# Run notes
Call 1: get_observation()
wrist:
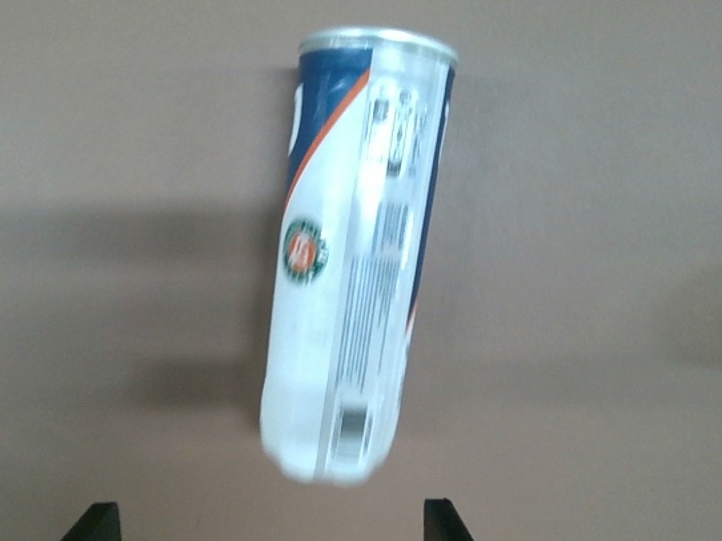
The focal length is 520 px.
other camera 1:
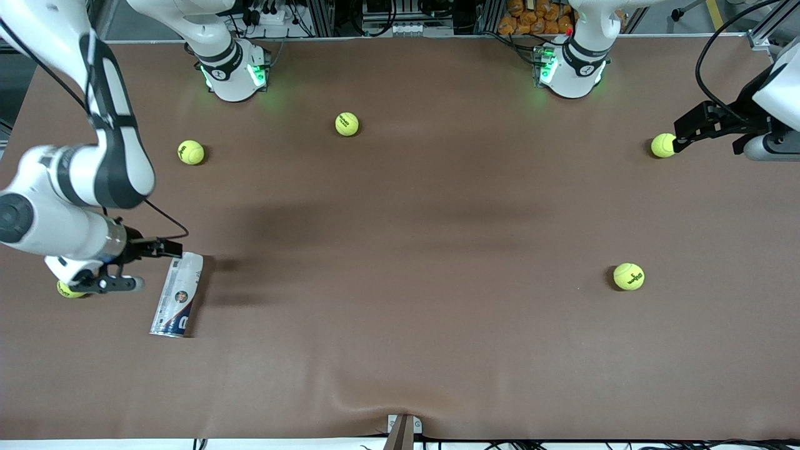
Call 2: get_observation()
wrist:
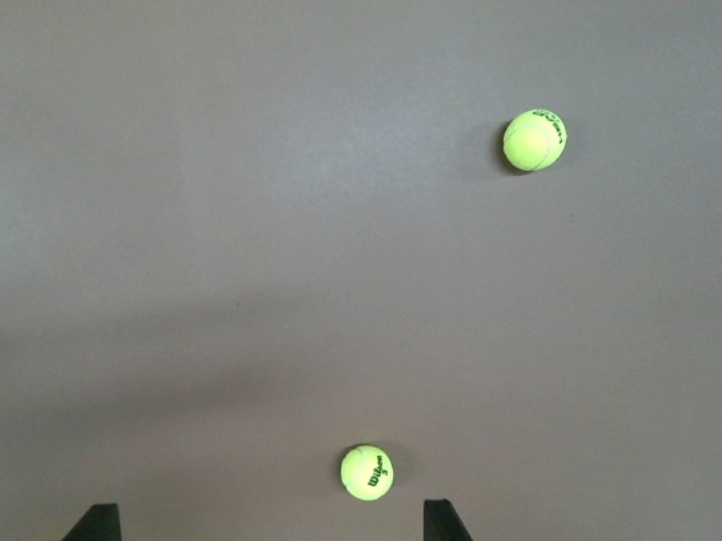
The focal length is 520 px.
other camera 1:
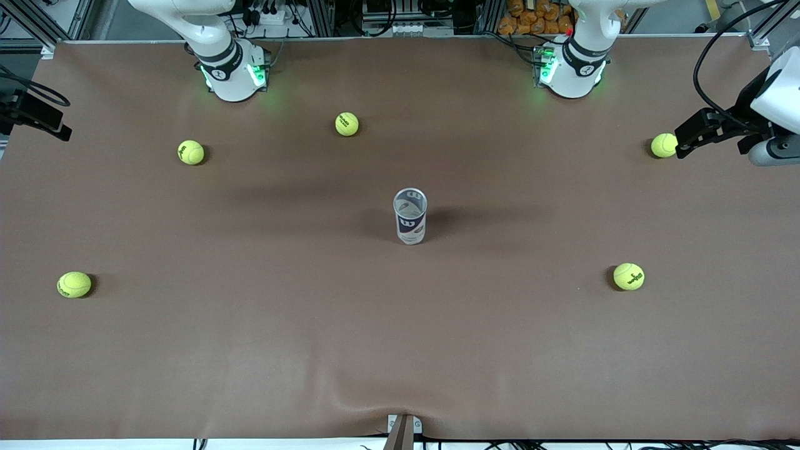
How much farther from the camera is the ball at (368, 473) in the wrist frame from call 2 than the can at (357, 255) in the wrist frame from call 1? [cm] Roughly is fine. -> 42cm
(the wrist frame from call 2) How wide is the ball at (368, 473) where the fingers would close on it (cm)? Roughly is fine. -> 7cm
